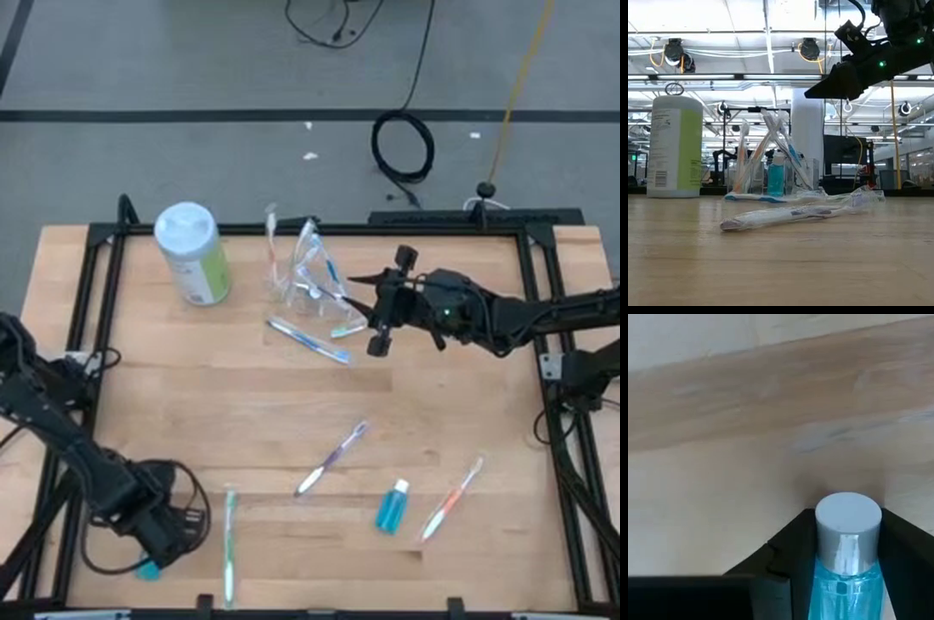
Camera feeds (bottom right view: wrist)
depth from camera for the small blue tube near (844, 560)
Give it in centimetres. Somewhere near 9.1 centimetres.
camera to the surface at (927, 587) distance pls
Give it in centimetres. Maybe 6.0 centimetres.
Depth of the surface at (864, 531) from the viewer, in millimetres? 88 millimetres, roughly.
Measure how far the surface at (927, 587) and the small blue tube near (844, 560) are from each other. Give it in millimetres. ~34 millimetres
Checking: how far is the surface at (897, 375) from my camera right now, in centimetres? About 7.4 centimetres.
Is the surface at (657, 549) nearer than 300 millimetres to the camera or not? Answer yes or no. Yes.
